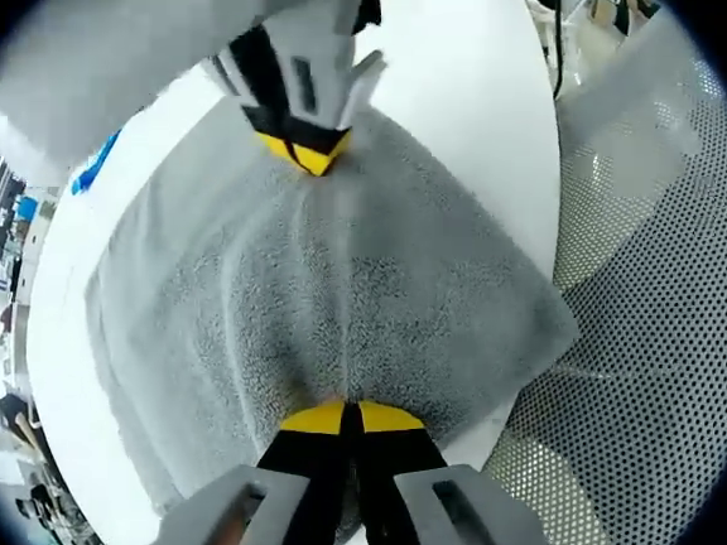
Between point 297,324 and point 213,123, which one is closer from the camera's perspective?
point 297,324

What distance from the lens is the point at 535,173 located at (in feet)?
0.446

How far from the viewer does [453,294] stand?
0.121 metres

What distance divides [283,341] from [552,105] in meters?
0.270

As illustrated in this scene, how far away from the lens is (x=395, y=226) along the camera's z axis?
0.442 ft

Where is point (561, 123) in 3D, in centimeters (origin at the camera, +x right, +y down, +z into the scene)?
(16.0, -12.3, 14.5)

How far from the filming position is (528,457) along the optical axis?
0.299ft

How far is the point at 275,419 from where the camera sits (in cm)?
11.4

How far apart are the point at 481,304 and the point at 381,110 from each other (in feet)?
0.493

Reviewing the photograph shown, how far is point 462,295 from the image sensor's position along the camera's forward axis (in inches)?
4.72

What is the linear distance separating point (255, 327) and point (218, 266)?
5.1 cm

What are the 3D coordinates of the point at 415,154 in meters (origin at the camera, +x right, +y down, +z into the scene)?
(0.031, -0.071, 0.147)

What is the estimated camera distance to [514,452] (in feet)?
0.314

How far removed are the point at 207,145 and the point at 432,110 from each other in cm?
19.3

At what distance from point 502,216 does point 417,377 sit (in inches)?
3.85

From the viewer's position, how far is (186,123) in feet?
0.773

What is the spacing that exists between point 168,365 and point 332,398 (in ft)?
0.402

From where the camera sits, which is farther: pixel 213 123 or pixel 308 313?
pixel 213 123

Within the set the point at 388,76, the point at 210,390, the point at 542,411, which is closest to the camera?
the point at 542,411

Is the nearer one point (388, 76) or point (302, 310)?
point (302, 310)

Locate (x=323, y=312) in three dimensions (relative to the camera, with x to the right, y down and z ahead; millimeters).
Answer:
(-20, 19, 129)

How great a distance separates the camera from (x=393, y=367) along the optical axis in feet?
0.383

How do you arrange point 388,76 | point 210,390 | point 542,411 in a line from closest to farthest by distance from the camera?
point 542,411 → point 210,390 → point 388,76
